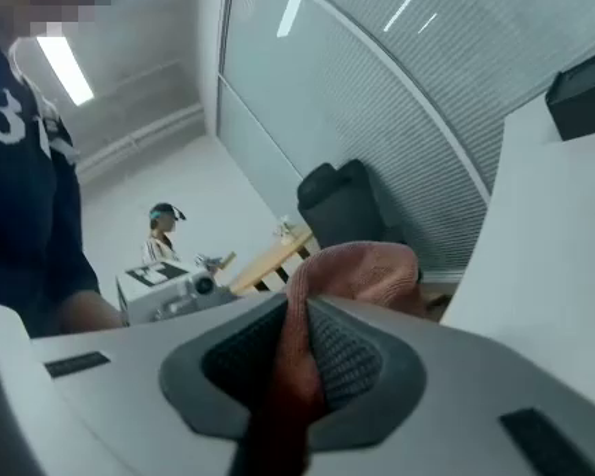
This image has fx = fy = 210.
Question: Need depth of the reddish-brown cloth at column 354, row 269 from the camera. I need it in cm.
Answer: About 12.9 cm.

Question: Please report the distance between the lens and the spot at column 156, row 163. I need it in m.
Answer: About 2.412 m.

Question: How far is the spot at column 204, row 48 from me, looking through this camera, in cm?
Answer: About 135.0 cm.

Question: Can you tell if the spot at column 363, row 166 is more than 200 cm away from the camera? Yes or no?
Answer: No.

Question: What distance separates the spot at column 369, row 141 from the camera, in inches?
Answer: About 37.5 in.

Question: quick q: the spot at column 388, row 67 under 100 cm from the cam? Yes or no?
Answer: Yes.

